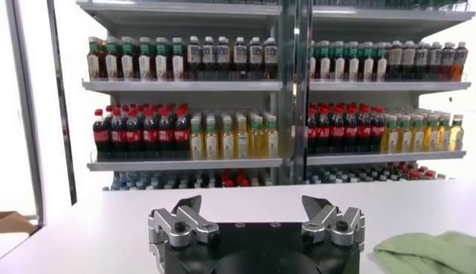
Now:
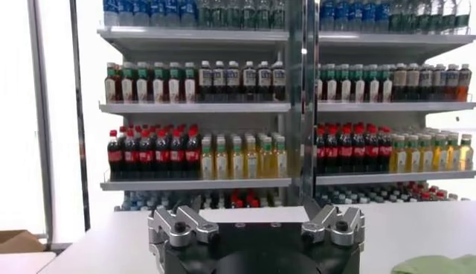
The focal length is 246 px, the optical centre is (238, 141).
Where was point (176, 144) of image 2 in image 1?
[164, 124]
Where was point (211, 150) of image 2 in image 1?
[201, 130]
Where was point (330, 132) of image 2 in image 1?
[322, 112]
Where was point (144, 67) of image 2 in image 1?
[129, 42]
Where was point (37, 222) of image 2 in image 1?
[26, 203]
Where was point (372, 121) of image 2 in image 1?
[366, 101]
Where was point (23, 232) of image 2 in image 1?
[12, 214]
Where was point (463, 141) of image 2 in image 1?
[455, 122]
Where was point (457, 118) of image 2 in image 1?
[450, 99]
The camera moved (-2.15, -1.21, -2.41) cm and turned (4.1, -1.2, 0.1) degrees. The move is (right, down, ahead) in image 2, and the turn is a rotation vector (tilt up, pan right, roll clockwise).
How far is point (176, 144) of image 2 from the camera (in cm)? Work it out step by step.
Same point in image 1: (164, 124)
Lens distortion: small
Without the rotation = (164, 124) rotated by (-4.1, 1.2, -0.1) degrees = (170, 142)
Shift in x = 170 - 176 = -6 px, too small to triangulate
Estimated depth ~ 115.3 cm
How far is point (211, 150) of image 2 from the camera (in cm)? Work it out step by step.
Same point in image 1: (201, 130)
Lens distortion: small
Without the rotation = (201, 130) rotated by (-4.1, 1.2, -0.1) degrees = (206, 148)
Shift in x = 206 - 211 = -5 px, too small to triangulate
Estimated depth ~ 118.9 cm
